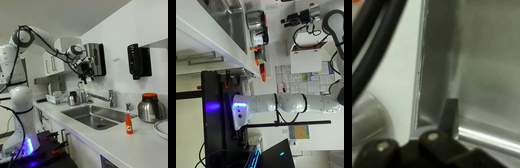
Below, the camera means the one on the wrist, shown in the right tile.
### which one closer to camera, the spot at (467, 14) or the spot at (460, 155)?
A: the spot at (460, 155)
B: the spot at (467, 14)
A

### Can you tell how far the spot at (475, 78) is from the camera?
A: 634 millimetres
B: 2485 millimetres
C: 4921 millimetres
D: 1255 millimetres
A

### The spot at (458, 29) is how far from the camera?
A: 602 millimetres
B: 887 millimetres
A

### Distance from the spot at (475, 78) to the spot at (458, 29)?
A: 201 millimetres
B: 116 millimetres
B

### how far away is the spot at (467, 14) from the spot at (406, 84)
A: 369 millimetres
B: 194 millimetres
B

